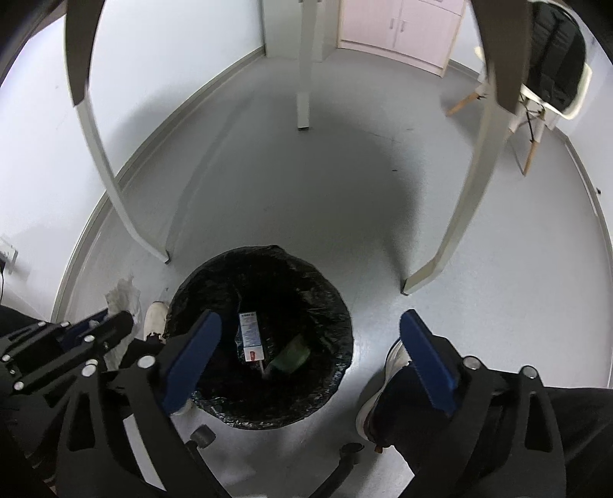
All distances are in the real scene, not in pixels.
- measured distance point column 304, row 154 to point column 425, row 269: 0.53 m
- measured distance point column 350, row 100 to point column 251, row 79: 0.56 m
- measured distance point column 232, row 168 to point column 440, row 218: 0.69 m
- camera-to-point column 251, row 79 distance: 1.00 m
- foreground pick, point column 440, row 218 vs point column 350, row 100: point column 440, row 218
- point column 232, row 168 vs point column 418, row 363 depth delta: 0.64 m
